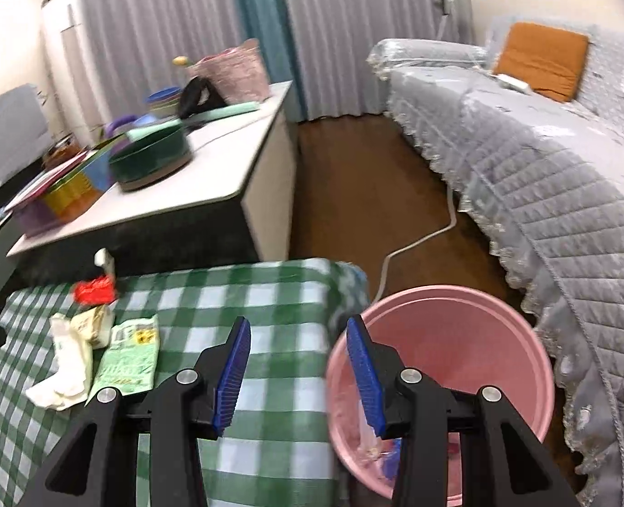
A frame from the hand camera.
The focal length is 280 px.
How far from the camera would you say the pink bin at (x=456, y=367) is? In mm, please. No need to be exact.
351 mm
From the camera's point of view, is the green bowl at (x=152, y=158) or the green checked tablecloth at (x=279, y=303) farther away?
the green bowl
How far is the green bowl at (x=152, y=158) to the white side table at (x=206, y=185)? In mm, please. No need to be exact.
118 mm
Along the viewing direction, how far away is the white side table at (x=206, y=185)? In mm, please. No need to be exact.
310 mm
